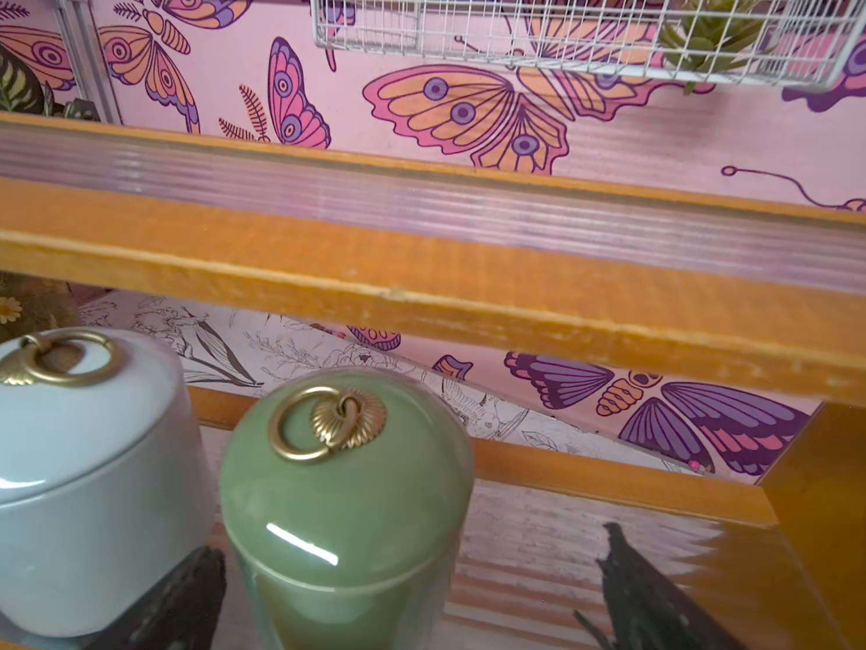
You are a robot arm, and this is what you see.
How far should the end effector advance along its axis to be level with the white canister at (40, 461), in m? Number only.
0.016
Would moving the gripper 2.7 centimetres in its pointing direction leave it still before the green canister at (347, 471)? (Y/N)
N
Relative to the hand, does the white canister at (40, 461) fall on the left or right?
left
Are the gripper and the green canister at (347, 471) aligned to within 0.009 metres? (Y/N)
N
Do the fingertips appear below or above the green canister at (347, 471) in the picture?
below
